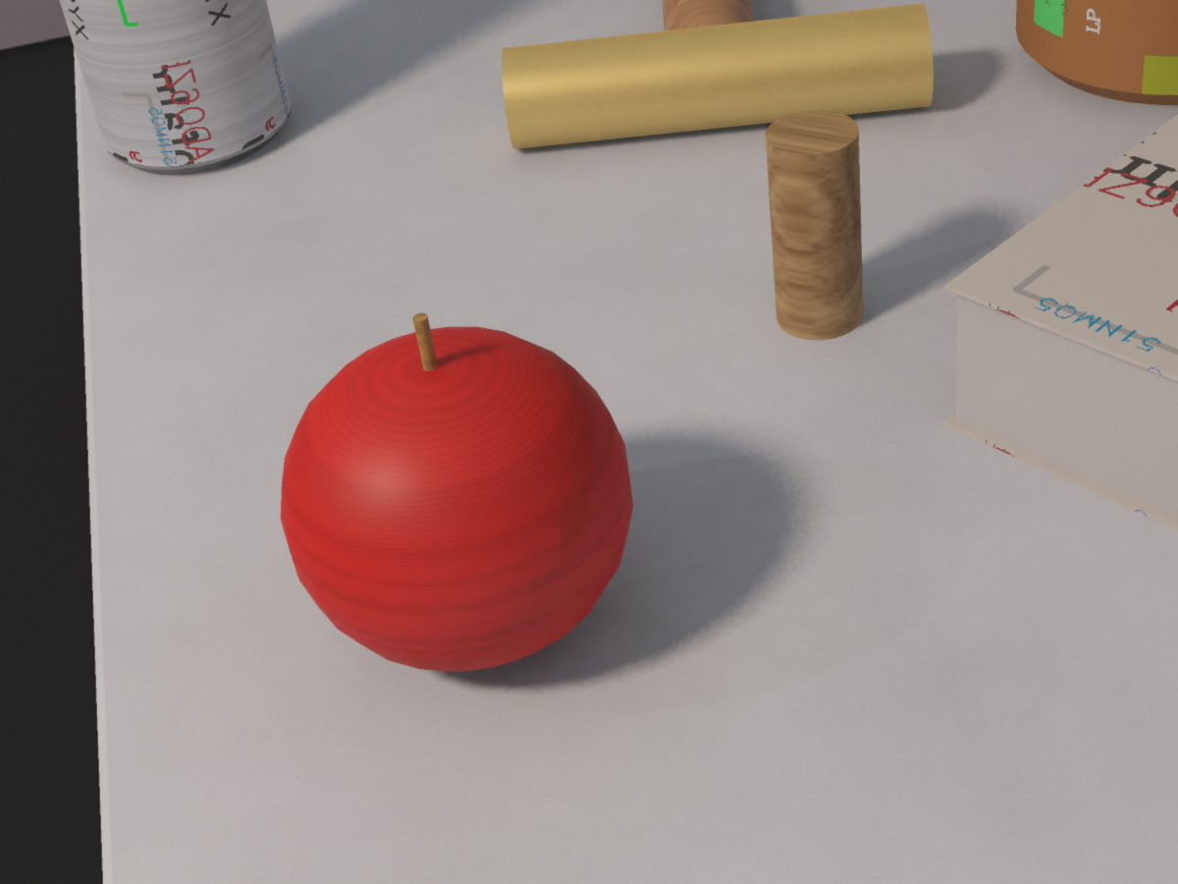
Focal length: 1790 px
(1) How far does the spot at (615,29) lie from the point of view of this shot?
Solution: Maybe 53.2 cm.
(2) Quick sanity check: the cylinder located at (816,223) more than 72 cm out from the camera? (Y/N)
Solution: N.
(3) What distance is the spot at (857,875) from the camera at?
Solution: Its depth is about 27.9 cm.
(4) Distance of the spot at (1082,9) from the lens?
Solution: It's roughly 44.9 cm from the lens.
(5) Between the spot at (1043,482) and the hammer located at (717,73), which is nearer the lens?
Solution: The spot at (1043,482) is nearer.
